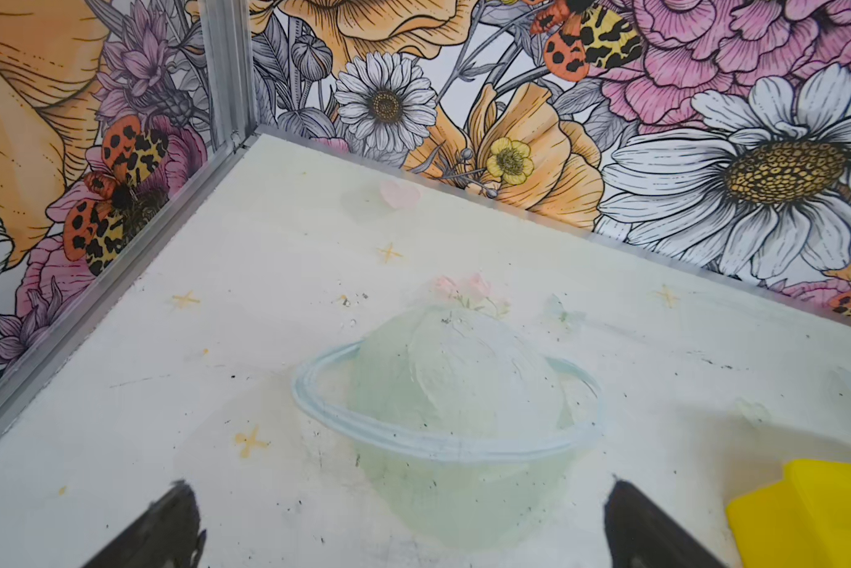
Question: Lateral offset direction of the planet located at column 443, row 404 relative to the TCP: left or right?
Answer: right

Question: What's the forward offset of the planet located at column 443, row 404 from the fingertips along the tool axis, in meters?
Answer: about 0.203 meters

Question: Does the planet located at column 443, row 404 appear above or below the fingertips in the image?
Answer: above

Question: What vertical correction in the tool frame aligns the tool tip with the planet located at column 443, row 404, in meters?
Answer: down: 0.159 meters

